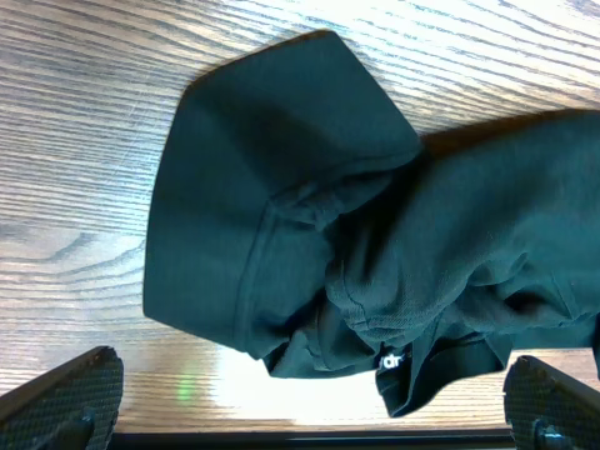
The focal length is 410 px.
**How much distance separates the camera from point (503,31)?**
0.172 m.

**I want to know how far point (283,99) is from the camera.**
0.175 m.

**For the log: distance between point (381,289) and point (283,99)?**
0.092 m.

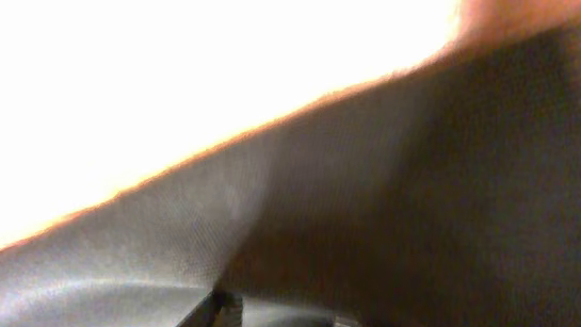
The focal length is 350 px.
**How much distance separates the camera from point (5,288)?**
0.170 m.

**I want to know how far point (483,96) is from the camera.**
0.098 m.

**For the log: distance between point (444,179) and point (5,288)?**
0.210 m.

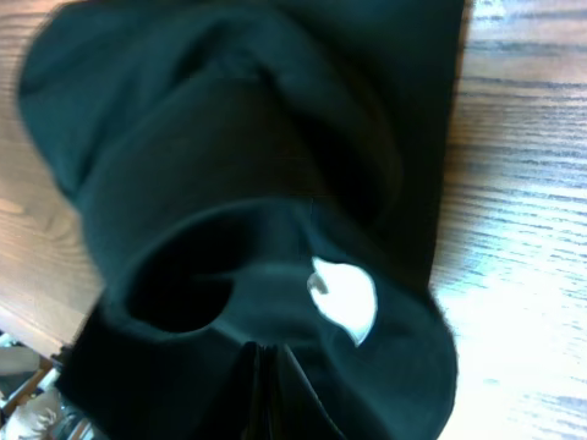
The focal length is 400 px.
**How much distance separates the camera from point (515,146)?**
0.143 m.

**I want to know how far point (434,78) is from the camera.**
0.143 m.

**For the log: distance between point (47,243) and point (476,208)?**
0.355 m.

